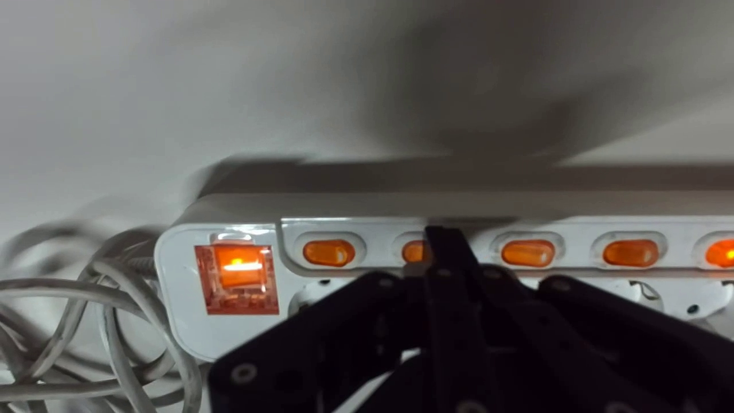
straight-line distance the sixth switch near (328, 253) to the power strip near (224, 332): 65 mm
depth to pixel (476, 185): 203 mm
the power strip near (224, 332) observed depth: 195 mm
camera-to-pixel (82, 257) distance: 226 mm
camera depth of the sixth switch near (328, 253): 180 mm
